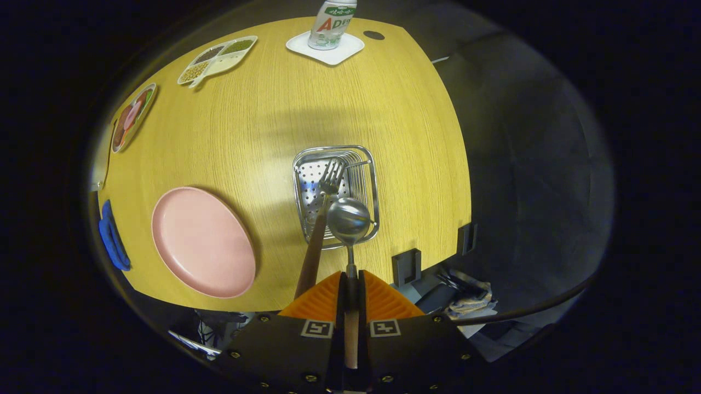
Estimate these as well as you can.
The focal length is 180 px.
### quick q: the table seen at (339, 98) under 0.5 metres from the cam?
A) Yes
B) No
A

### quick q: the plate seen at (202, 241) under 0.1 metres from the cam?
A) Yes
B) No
B

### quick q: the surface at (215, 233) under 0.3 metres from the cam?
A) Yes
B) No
A

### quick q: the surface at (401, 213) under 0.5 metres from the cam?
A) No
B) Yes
B

